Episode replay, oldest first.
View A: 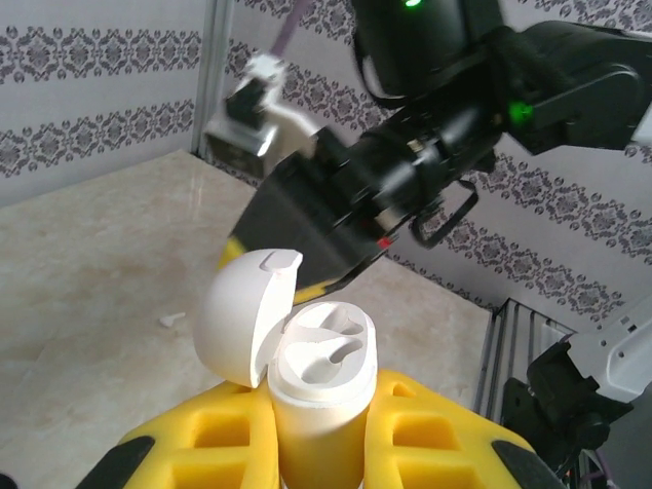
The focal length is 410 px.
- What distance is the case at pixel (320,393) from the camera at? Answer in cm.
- 7.0cm
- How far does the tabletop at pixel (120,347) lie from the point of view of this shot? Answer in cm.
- 45.1cm
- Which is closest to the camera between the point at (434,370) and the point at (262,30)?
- the point at (434,370)
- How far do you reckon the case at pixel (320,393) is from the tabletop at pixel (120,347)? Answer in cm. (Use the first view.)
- 45.6cm
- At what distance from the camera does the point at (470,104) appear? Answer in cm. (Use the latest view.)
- 23.7cm
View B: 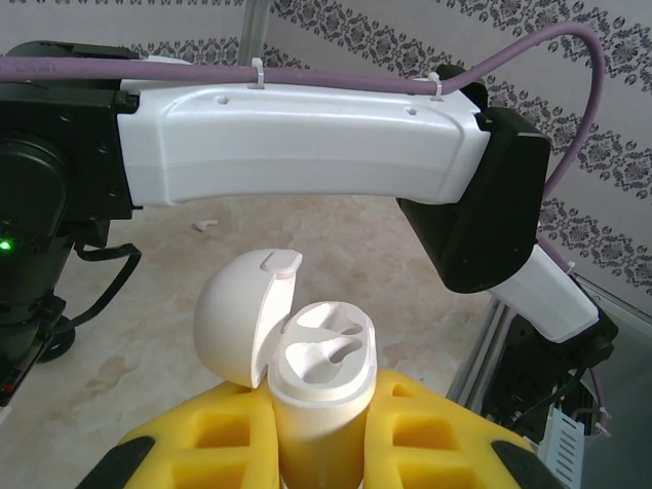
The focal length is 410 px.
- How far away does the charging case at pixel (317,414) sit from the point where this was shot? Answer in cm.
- 7.0cm
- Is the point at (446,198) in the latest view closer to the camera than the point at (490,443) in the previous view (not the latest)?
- no
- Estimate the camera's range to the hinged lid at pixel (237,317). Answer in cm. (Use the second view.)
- 7.0cm
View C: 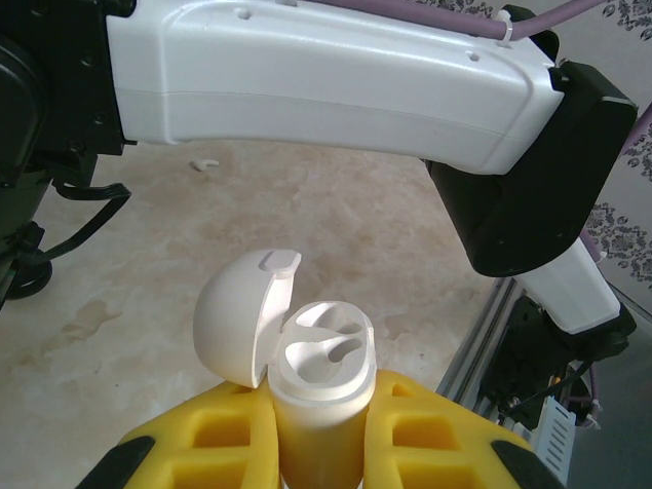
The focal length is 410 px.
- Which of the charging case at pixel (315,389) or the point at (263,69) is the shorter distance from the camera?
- the charging case at pixel (315,389)
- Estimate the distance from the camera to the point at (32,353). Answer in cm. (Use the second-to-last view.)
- 26.1cm
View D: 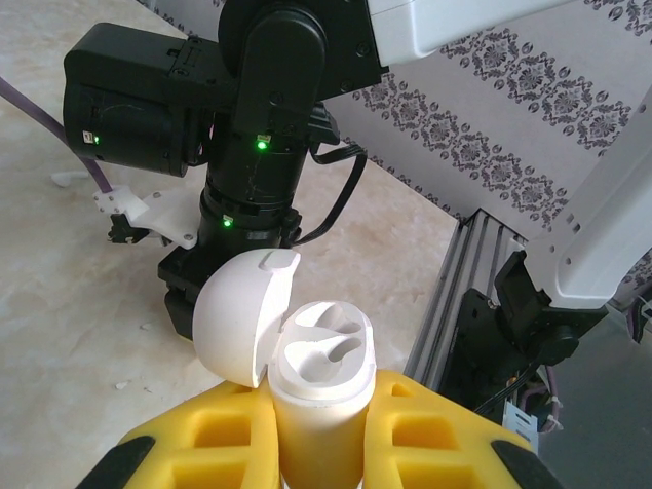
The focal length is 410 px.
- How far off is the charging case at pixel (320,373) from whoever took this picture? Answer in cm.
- 7.8cm
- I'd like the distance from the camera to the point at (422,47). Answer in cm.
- 17.5cm
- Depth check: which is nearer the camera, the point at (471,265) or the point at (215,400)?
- the point at (215,400)
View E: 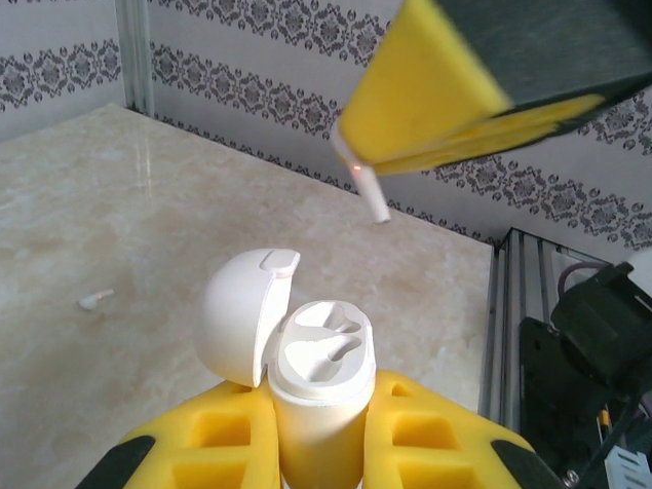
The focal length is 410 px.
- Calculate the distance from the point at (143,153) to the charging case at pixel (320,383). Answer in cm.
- 64.2cm
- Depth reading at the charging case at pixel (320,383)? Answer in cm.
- 7.1cm
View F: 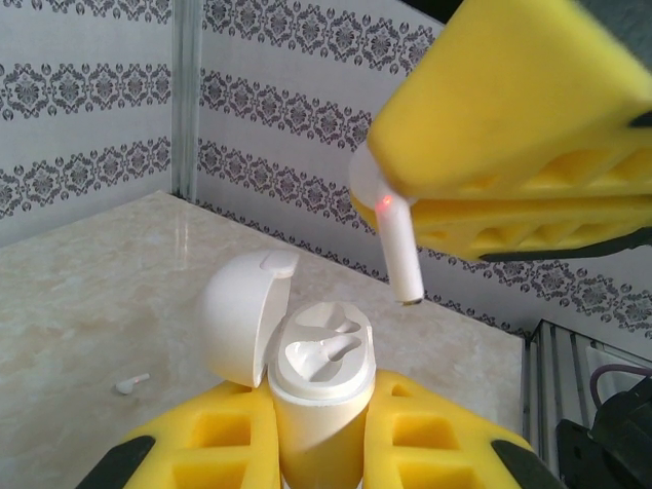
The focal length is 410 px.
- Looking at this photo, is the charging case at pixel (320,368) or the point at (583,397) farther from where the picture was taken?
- the point at (583,397)
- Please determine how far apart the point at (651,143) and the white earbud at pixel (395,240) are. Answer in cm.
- 4.2cm
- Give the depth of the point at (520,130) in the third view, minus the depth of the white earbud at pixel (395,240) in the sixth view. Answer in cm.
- 11.1cm
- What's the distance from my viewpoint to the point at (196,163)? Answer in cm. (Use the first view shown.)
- 84.6cm
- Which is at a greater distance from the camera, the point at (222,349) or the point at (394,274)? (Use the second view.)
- the point at (394,274)
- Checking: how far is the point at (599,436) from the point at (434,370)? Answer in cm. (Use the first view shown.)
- 19.7cm
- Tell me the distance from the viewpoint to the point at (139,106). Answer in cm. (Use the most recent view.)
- 70.6cm
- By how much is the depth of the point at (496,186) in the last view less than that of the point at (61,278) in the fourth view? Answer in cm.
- 25.3cm
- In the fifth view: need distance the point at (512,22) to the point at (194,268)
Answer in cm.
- 41.8cm
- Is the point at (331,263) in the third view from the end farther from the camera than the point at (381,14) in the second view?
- no
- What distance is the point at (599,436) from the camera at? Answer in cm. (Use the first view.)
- 42.4cm
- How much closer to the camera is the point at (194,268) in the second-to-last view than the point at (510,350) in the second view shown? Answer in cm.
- 7.6cm
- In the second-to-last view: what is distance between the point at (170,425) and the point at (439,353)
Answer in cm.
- 40.4cm
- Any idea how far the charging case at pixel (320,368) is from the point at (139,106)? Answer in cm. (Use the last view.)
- 75.9cm
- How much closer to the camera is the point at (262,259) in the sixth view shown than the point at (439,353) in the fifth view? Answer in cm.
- 34.6cm
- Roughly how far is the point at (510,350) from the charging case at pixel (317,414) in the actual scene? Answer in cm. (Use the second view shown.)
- 53.2cm
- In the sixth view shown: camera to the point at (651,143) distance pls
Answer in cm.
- 6.2cm
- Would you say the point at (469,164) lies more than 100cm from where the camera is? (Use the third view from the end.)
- no
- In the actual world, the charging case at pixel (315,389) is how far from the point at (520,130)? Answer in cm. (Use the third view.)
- 16.3cm
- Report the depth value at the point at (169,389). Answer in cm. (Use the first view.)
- 42.9cm
